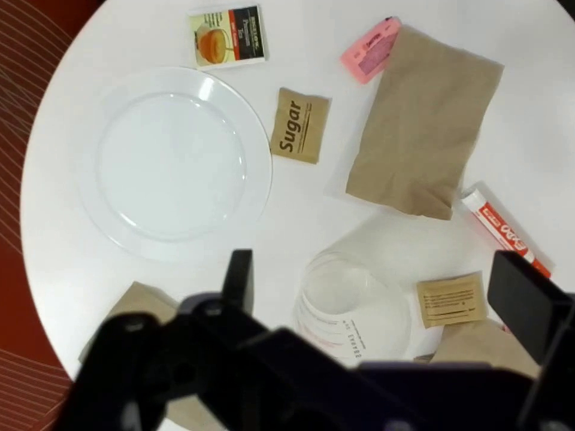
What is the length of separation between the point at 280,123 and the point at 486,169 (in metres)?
0.208

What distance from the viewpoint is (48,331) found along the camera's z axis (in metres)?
0.441

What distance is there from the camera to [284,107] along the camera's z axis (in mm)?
416

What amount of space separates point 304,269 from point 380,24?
0.244 metres

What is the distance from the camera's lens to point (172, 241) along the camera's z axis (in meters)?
0.431

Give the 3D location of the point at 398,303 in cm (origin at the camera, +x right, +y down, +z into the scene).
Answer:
(11.4, 9.0, 44.9)

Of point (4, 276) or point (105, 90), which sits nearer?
point (105, 90)

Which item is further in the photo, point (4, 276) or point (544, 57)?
point (4, 276)

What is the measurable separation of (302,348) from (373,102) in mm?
364

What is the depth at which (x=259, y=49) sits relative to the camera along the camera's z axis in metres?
0.407

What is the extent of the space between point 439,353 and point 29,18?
0.734 meters

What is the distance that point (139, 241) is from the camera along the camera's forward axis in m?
0.430

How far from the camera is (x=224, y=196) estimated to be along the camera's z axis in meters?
0.427

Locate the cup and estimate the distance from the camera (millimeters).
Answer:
[351,299], 445 millimeters

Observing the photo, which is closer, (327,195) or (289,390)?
(289,390)

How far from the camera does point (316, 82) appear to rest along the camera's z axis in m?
0.416

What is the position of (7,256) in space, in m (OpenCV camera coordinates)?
(-0.459, 0.067, 0.722)

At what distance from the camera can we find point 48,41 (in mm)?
676
